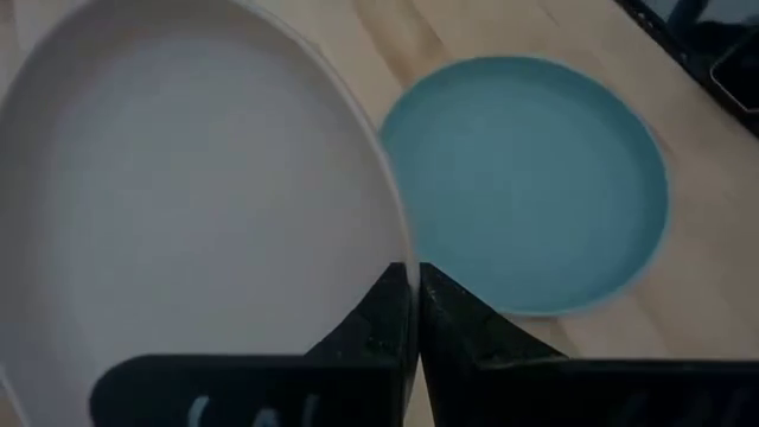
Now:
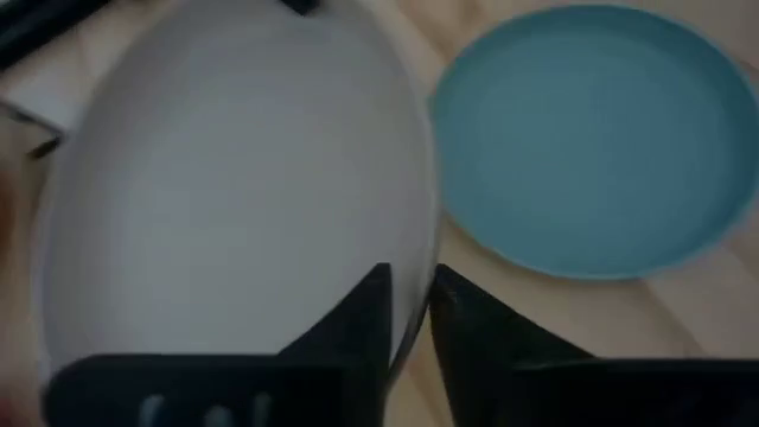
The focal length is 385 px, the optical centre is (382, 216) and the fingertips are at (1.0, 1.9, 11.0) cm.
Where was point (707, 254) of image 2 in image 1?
[615, 299]
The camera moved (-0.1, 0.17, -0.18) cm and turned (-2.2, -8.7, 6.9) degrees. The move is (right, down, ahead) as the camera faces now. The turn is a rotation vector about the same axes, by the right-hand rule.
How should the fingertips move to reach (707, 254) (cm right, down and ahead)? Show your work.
Match in image 1: (615, 299)
Lens distortion: small
With the camera's turn undone = (615, 299) rotated by (2.2, 8.7, -6.9) degrees = (710, 257)
Shift in x = 710 - 707 = 3 px, too small to triangulate
Estimated depth ≈ 20.8 cm
Right of the camera ≈ 17.8 cm
Down from the camera ≈ 2.0 cm
Offset = (right, down, depth) - fingertips = (17.8, 2.0, 20.8) - (1.0, 1.9, 11.0) = (16.8, 0.1, 9.8) cm
If I closed now, would that point be between the fingertips? no
